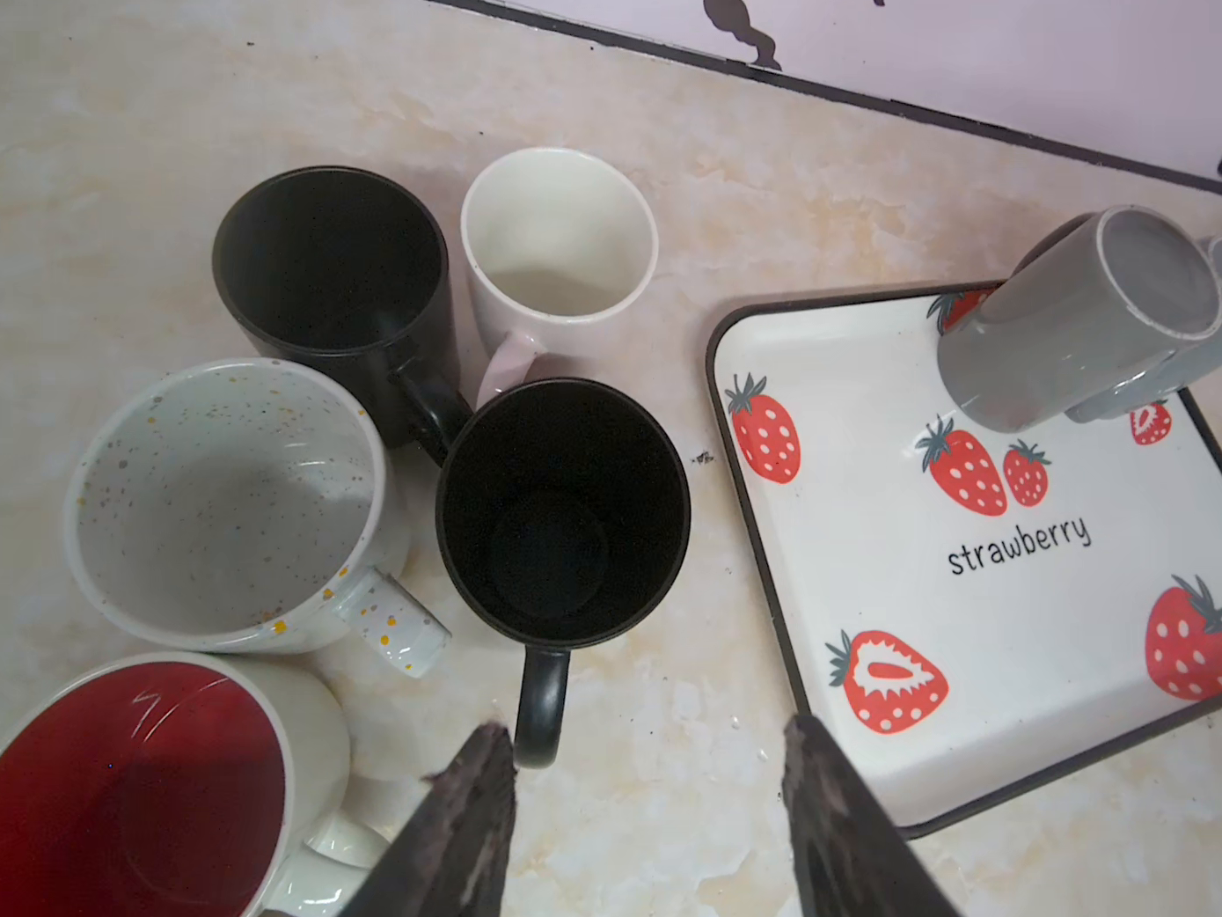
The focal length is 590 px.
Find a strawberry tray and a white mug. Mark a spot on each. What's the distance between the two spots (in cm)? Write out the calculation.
Strawberry tray: pixel (1028, 596), depth ~ 34.5 cm
White mug: pixel (559, 222), depth ~ 27.4 cm
Gap across the image ~ 32.1 cm
Depth gap = 34.5 - 27.4 = 7.1 cm
Distance = sqrt(gap across the image**2 + depth gap**2) = sqrt(32.1**2 + 7.1**2) = 32.9 cm
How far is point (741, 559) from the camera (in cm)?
31.7
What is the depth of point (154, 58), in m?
0.344
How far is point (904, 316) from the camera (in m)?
0.393
